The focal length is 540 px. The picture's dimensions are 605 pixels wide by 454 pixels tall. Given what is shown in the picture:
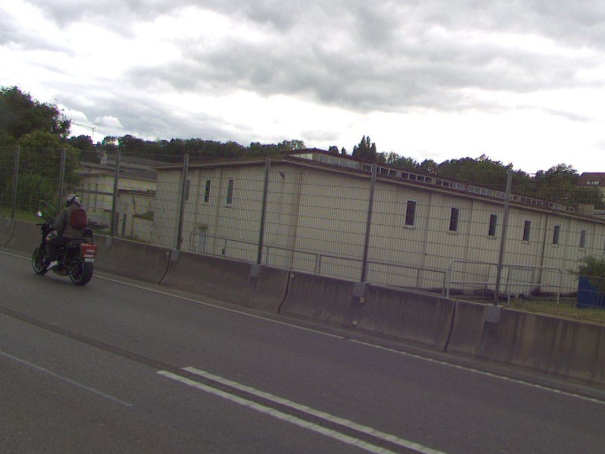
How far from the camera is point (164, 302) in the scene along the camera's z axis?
10.5m

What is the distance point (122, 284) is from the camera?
1251cm

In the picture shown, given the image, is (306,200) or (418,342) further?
(306,200)

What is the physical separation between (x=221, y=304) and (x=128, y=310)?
227 cm

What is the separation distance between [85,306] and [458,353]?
5953 mm

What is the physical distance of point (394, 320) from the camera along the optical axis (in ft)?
30.3

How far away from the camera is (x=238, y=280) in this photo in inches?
457

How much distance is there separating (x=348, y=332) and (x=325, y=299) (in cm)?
96

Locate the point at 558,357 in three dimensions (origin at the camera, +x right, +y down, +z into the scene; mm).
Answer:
(3737, 1838, 7471)

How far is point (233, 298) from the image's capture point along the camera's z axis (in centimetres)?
1144

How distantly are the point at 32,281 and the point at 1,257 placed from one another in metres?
4.61

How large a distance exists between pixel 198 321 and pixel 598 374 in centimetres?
604

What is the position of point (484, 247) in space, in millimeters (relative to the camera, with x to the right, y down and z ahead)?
(12007, 1296, 34648)

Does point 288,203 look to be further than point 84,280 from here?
Yes

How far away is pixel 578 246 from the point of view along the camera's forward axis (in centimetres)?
4015

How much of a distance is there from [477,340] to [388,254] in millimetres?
22228

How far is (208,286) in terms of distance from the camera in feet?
39.3

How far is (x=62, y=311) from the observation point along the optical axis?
8444mm

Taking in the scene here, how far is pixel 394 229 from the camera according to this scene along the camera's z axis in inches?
1210

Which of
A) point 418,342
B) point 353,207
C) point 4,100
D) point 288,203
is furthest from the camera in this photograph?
point 4,100

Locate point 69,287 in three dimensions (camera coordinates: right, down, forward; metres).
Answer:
(-4.37, 1.13, 11.16)

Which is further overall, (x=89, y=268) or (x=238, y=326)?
(x=89, y=268)

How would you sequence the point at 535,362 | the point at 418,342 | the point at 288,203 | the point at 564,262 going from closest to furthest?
1. the point at 535,362
2. the point at 418,342
3. the point at 288,203
4. the point at 564,262
